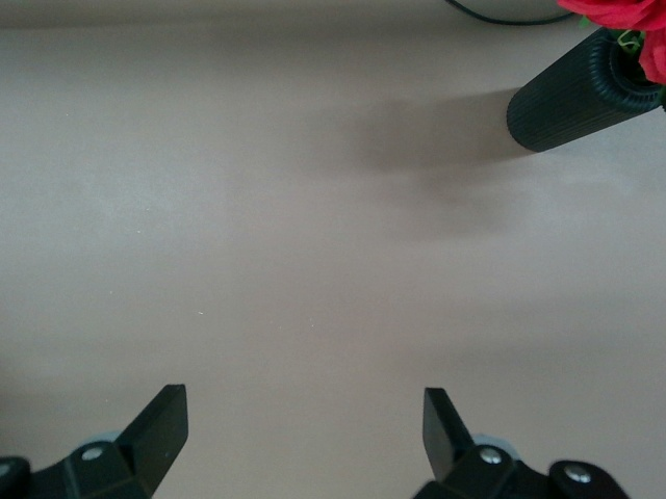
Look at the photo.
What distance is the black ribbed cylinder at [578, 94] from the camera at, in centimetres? 40.9 cm
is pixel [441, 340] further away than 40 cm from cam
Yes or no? yes
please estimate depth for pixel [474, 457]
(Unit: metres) 0.104 m
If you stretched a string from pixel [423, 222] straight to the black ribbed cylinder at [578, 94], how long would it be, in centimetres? 23.6 cm
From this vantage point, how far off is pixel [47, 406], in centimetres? 57.6 cm
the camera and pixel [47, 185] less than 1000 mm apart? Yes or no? yes
